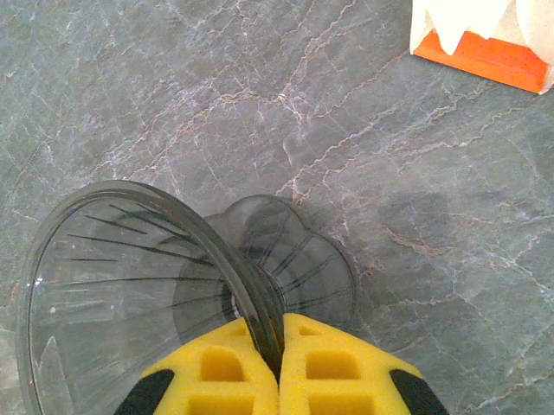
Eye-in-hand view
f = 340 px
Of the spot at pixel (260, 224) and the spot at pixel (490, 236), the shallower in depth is the spot at pixel (490, 236).
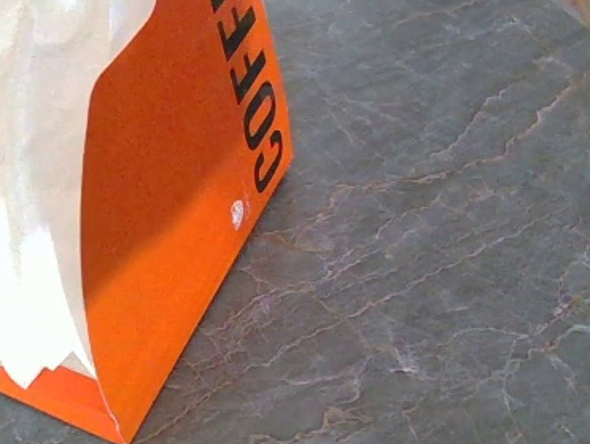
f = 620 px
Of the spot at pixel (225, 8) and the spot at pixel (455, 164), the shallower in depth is the spot at pixel (225, 8).
